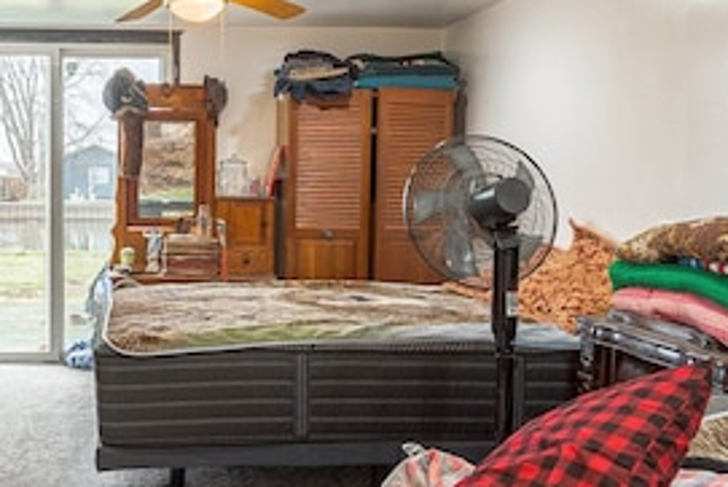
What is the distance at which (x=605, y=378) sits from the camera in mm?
2952

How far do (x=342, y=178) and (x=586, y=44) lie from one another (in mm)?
1601

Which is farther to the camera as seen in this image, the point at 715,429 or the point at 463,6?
the point at 463,6

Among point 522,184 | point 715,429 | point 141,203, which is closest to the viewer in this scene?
point 715,429

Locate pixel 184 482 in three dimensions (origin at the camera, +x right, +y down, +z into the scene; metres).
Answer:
(-0.71, 0.93, 3.19)

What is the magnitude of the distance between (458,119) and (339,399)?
9.17 feet

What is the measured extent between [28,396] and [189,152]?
179cm

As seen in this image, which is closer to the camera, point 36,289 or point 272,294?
point 272,294

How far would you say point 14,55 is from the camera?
4.99m

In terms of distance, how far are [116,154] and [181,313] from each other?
7.51 feet

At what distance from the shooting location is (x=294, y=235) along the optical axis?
513 cm

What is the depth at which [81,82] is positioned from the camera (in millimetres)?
5150

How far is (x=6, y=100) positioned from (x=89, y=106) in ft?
1.81

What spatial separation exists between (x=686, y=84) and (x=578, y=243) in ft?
3.25

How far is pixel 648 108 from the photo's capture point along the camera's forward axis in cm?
365

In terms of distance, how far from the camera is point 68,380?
4742 millimetres

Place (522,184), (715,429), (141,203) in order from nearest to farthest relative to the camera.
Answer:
1. (715,429)
2. (522,184)
3. (141,203)

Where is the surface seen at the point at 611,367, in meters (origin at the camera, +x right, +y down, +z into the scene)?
(0.75, 0.39, 2.93)

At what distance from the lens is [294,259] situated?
514 cm

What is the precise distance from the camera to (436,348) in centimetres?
315

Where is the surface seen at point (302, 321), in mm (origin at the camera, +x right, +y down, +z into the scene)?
(-250, 291, 3147)

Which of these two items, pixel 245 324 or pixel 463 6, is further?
pixel 463 6

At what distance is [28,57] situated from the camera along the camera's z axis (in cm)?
501
